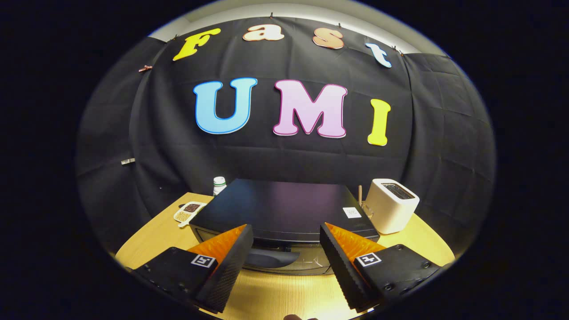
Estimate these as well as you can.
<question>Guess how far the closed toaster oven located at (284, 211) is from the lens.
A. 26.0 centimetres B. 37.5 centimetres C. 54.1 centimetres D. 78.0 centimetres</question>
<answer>A</answer>
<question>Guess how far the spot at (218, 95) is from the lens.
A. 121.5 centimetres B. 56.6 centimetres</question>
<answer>B</answer>
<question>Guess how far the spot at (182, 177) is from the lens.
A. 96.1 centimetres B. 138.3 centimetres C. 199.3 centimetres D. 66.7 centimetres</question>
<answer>D</answer>
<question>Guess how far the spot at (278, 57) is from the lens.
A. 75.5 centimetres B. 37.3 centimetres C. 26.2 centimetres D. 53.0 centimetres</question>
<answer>D</answer>
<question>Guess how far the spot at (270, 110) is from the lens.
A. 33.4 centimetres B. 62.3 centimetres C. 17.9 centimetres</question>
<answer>B</answer>
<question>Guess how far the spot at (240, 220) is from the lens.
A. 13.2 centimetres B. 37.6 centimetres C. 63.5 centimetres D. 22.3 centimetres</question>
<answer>D</answer>
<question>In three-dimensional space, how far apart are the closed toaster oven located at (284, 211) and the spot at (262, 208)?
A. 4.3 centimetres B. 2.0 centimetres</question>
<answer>A</answer>
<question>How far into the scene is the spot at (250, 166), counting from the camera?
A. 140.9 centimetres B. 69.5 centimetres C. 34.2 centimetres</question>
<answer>B</answer>
